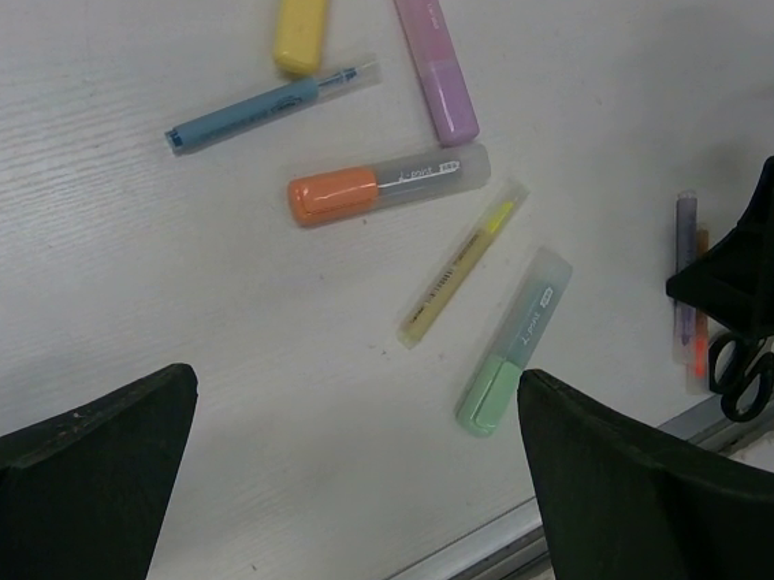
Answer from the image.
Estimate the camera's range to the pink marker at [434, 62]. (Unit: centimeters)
Approximately 29.2 centimeters.
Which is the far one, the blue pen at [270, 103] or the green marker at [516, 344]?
Probably the green marker.
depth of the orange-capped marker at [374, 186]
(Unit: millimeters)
The orange-capped marker at [374, 186] sits about 278 millimeters away.
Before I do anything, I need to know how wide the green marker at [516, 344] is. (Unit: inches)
roughly 0.9 inches
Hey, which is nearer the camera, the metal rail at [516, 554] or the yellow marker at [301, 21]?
That would be the yellow marker.
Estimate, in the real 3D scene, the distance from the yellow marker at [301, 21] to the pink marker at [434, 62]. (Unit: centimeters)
The distance is about 7.5 centimeters.
